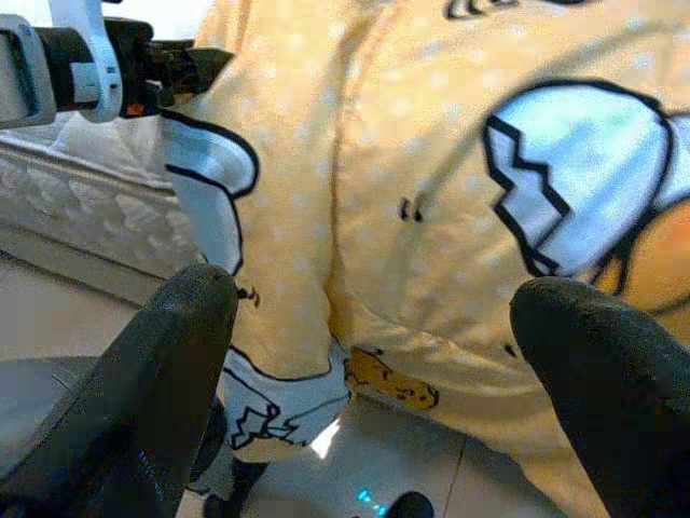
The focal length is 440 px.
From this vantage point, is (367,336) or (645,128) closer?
(645,128)

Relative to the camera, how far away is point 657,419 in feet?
0.201

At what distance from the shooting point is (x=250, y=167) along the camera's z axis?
300mm

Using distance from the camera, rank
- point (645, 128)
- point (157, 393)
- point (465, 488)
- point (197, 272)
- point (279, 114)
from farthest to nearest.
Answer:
point (465, 488), point (279, 114), point (645, 128), point (197, 272), point (157, 393)

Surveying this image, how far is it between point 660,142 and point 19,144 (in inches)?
21.77

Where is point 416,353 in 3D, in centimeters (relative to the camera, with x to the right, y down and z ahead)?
(6.3, 8.3, 37.1)

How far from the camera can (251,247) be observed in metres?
0.325

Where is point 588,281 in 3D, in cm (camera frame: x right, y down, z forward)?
(13.9, 1.4, 24.5)

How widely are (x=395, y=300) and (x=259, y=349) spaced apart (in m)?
0.129

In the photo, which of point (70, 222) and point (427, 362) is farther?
point (70, 222)

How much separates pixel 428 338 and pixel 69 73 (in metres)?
0.298

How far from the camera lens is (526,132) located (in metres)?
0.246

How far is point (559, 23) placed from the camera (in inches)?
10.02

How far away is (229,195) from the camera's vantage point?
0.315 m

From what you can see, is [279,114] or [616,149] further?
[279,114]

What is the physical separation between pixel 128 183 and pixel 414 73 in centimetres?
28.3

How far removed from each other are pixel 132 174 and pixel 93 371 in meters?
0.373

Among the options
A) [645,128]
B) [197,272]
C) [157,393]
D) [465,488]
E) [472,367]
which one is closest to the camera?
[157,393]

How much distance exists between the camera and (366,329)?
1.202 feet

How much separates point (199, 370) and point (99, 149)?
0.397 meters

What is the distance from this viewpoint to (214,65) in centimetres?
31.3

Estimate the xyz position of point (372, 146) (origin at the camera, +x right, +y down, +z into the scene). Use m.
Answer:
(0.019, -0.069, 0.274)

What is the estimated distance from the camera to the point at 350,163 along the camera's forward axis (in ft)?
0.919
